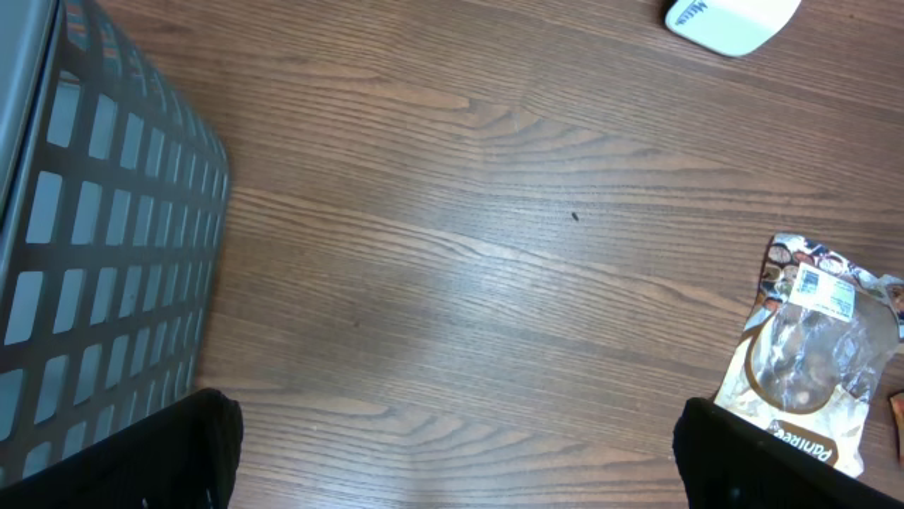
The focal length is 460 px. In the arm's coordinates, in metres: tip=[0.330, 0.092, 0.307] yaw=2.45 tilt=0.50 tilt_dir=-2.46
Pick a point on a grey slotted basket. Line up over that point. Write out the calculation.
Grey slotted basket: pixel (117, 188)
Spot straight below the gripper: (416, 306)
Gap right in the image ≈ -0.144 m
Gap up in the image ≈ 0.068 m
Image right, in the arm's axes = (cos(yaw), sin(yaw)) = (cos(2.45), sin(2.45)) = (-0.770, 0.638)
Image up, in the arm's axes = (-sin(yaw), cos(yaw)) = (-0.638, -0.770)
Move = gap right × image right + gap up × image up = -0.144 × (-0.770, 0.638) + 0.068 × (-0.638, -0.770) = (0.067, -0.144) m
Target = tip + move = (0.330, 0.092) + (0.067, -0.144) = (0.397, -0.052) m
Length of the move = √(0.067² + (-0.144)²) = 0.159 m
Lined up already (within 0.02 m)? 0.159 ≥ 0.02, so no
